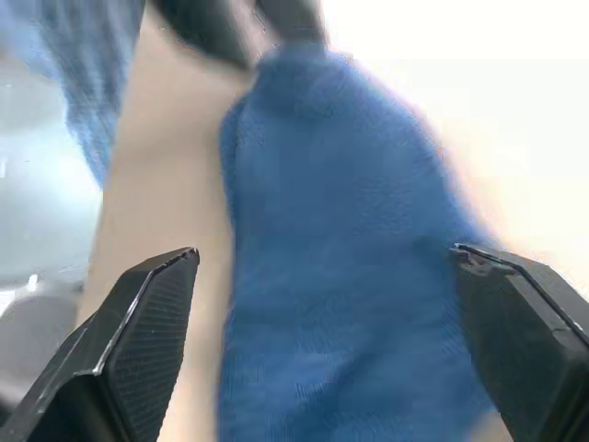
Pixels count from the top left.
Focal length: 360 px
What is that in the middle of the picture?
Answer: a piece of blue cloth
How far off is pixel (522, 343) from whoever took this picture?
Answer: 0.066 m
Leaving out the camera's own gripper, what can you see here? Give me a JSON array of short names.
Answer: ["blue cloth", "pale tan surface", "blurry dark grey shapes at the top", "denim-like blue fabric", "blurry grey object at lower left"]
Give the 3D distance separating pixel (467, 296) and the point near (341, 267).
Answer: 0.042 m
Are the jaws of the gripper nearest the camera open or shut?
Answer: open
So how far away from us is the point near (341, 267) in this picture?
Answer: 0.121 m
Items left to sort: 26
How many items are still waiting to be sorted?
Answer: There are 26 items left to sort.
